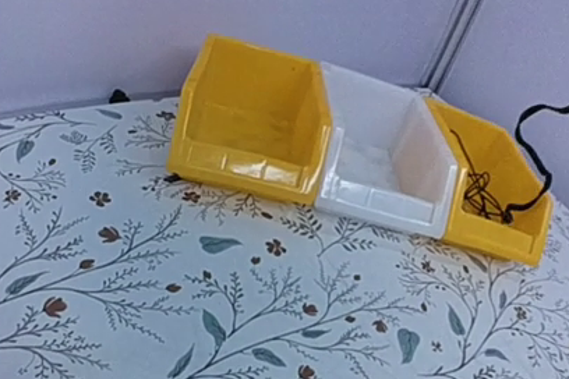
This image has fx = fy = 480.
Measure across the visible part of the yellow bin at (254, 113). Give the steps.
Physical size ≈ 11.9 cm
Edge pixels: (180, 102), (329, 136)
Size in pixels = √((329 - 180)² + (136 - 102)²) = 153 px
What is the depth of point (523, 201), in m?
0.431
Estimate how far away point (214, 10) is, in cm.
47.8
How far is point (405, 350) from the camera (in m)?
0.329
